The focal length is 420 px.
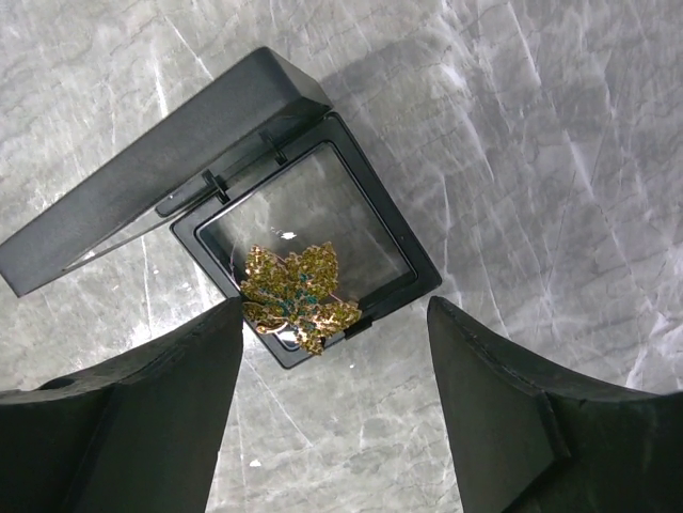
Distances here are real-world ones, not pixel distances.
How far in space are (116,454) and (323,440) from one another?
0.130m

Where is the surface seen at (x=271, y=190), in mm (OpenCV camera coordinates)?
(-27, -22, 148)

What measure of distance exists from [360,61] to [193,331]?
0.096m

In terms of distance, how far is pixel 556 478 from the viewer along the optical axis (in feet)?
0.198

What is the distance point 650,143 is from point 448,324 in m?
0.095

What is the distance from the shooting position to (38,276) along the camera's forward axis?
0.265 ft

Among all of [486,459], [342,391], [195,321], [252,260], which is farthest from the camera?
[342,391]

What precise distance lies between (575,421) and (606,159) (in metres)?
0.121

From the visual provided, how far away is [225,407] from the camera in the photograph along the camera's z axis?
125mm

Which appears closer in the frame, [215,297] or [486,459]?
[486,459]

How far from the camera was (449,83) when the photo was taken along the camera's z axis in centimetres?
13.5

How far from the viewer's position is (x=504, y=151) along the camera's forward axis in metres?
0.142

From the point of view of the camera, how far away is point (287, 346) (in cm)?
15.9

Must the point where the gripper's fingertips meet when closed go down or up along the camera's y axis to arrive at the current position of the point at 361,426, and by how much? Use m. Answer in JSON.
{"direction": "down", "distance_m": 0.057}

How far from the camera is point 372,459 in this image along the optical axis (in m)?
0.189

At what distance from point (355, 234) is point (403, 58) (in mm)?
60

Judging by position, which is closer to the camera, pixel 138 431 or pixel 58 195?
pixel 138 431

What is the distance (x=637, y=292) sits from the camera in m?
0.158

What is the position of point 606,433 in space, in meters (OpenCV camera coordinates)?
(0.029, 0.020, 0.047)

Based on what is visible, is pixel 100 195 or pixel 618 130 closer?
pixel 100 195

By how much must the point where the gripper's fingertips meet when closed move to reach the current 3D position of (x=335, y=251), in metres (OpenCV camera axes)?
(0.000, -0.019, 0.005)

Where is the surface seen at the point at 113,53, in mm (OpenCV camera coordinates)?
(-76, -64, 134)

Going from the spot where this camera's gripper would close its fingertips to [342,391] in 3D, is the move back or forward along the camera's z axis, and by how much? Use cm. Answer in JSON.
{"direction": "forward", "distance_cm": 2.7}

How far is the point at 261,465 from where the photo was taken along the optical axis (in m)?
0.191

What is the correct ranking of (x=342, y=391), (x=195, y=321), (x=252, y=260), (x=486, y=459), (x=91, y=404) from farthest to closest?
(x=342, y=391) > (x=252, y=260) > (x=195, y=321) > (x=486, y=459) > (x=91, y=404)

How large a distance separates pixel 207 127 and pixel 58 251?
3.8 centimetres

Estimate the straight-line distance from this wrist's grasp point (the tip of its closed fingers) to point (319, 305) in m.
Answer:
0.006
